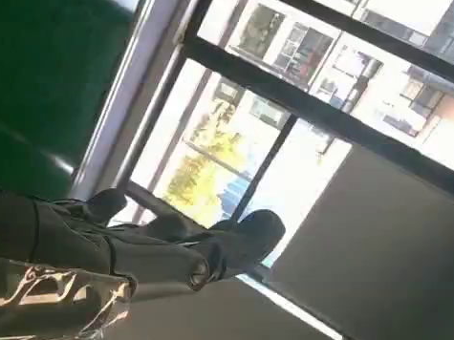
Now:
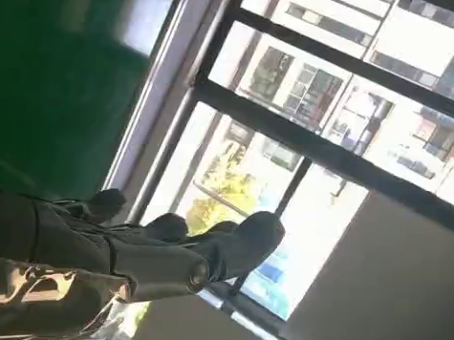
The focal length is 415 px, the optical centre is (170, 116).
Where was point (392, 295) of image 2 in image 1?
[371, 245]
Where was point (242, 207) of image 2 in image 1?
[230, 164]
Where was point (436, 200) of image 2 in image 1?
[418, 156]
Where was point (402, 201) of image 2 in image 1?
[385, 158]
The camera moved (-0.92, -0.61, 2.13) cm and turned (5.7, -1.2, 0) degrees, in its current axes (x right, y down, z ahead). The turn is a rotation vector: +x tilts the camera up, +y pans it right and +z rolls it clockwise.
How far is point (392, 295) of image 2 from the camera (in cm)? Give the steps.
In image 1: (371, 245)
Lens distortion: small
Corrected for the turn = (371, 245) rotated by (-5.7, 1.2, 0) degrees = (390, 294)
Shift in x = 390 − 392 = -2 px, too small to triangulate
Estimated depth ≈ 264.2 cm
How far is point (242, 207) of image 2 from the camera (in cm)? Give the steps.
In image 1: (230, 164)
Lens distortion: small
Corrected for the turn = (230, 164) rotated by (-5.7, 1.2, 0) degrees = (240, 207)
Shift in x = 240 − 242 = -2 px, too small to triangulate
Estimated depth ≈ 308.4 cm
